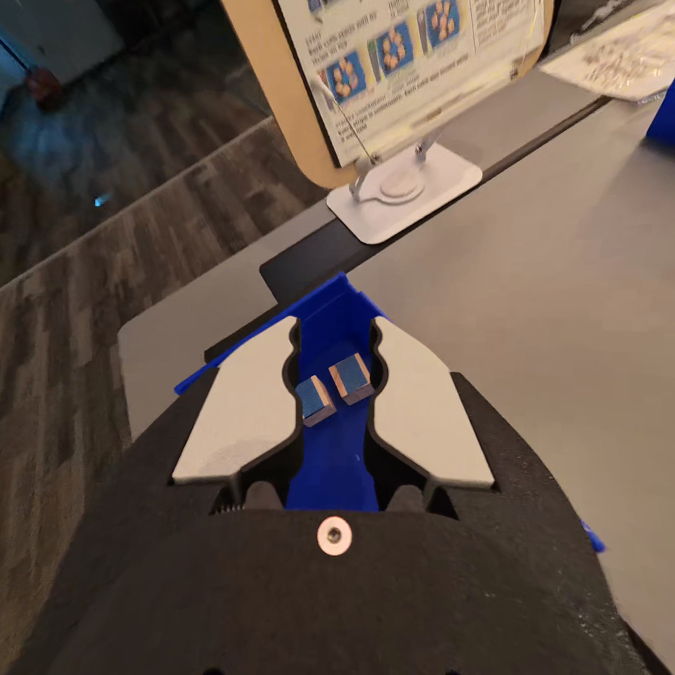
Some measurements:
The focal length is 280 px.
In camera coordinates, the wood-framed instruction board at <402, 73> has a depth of 12in.
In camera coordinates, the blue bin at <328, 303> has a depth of 12in.
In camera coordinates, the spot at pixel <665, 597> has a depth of 8in.
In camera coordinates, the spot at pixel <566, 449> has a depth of 11in.
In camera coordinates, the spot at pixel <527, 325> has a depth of 13in.
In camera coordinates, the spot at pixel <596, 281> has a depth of 13in.
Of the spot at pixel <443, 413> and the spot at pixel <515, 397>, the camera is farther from the spot at pixel <515, 397>.
